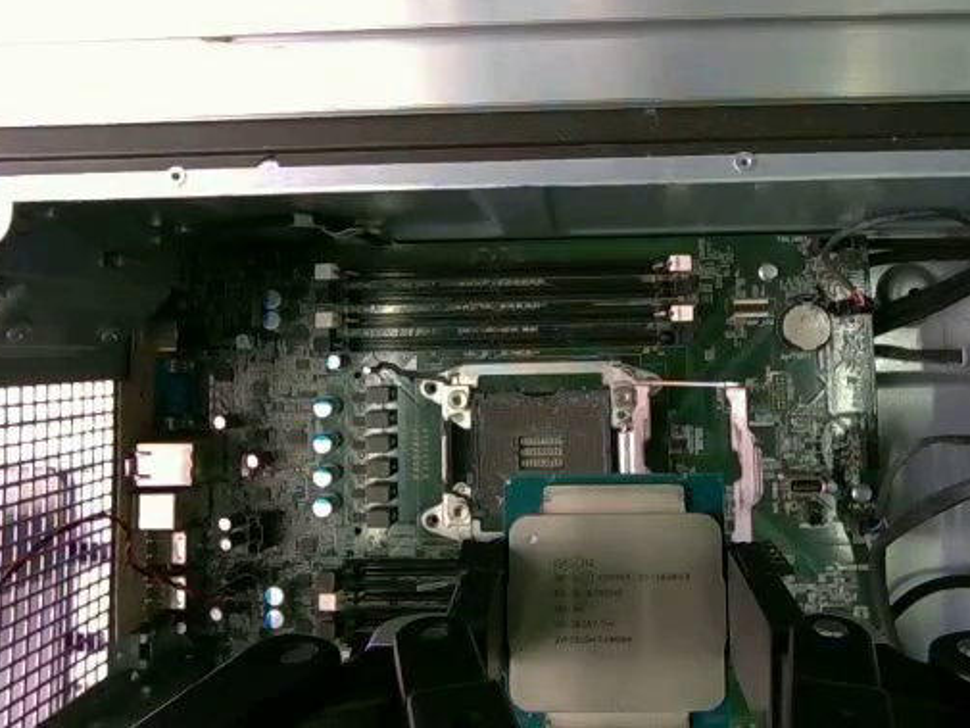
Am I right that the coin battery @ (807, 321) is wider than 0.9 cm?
Yes.

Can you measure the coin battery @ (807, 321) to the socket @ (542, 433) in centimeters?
Approximately 12.1 cm.

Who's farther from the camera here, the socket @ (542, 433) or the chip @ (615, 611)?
My answer is the socket.

